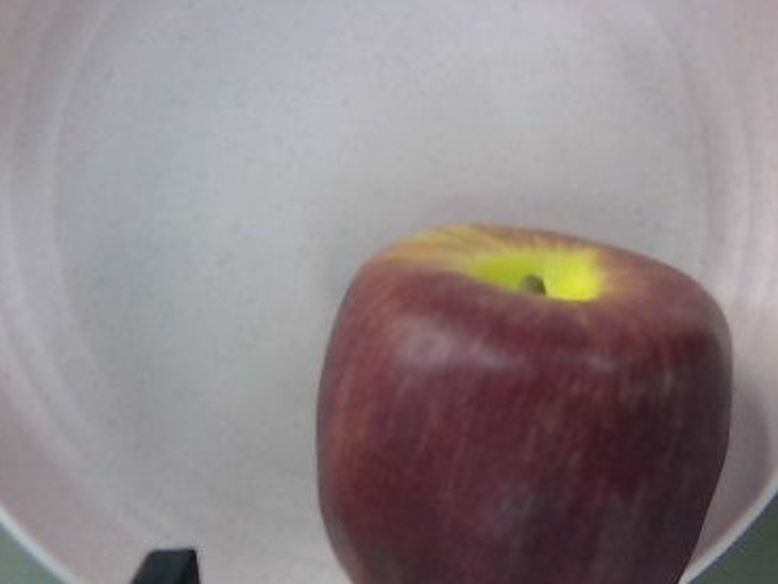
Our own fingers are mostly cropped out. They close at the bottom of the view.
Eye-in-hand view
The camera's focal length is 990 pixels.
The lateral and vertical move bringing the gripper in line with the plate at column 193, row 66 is 2 inches left and 3 inches up.
